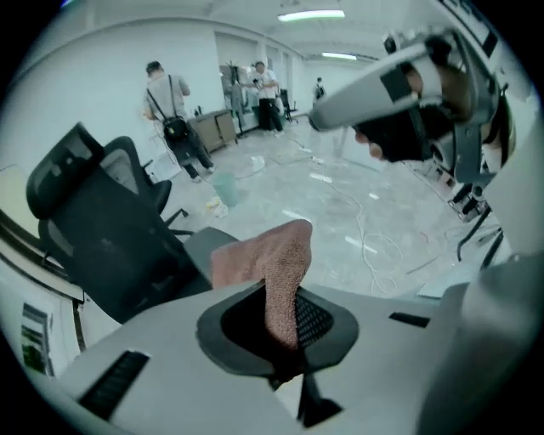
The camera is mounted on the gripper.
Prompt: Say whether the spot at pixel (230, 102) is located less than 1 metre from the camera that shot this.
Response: No.

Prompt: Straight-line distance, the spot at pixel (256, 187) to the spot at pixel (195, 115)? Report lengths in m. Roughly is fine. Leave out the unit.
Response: 2.1

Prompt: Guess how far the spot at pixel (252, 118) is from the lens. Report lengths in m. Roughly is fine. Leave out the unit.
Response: 3.0

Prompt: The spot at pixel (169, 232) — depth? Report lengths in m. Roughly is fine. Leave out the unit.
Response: 0.4

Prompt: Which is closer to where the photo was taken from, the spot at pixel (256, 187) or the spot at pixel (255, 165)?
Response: spot at pixel (256, 187)

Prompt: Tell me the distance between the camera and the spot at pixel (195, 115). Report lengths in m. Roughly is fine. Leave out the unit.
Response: 1.9

